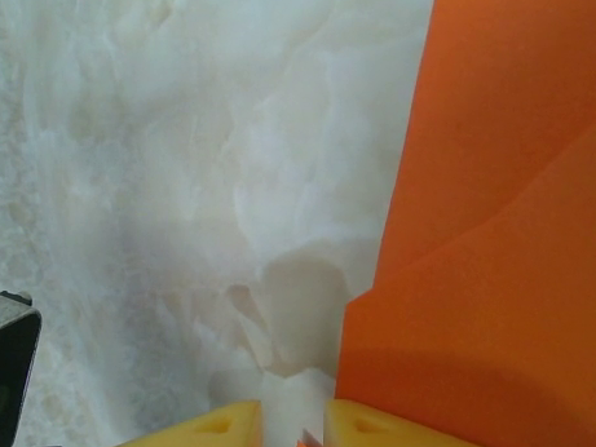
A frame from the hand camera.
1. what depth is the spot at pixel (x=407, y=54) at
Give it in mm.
About 73 mm
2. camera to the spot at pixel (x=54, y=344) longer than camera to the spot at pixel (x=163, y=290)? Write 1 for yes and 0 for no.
1
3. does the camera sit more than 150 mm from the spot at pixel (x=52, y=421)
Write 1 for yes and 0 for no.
1
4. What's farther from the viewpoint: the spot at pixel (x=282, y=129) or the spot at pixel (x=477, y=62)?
The spot at pixel (x=282, y=129)
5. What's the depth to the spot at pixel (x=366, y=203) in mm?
About 83 mm
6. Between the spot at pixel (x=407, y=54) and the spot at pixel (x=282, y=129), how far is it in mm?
About 30 mm
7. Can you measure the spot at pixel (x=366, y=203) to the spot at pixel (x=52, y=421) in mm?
About 286 mm
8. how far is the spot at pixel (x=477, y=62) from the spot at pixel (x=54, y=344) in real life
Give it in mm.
About 253 mm
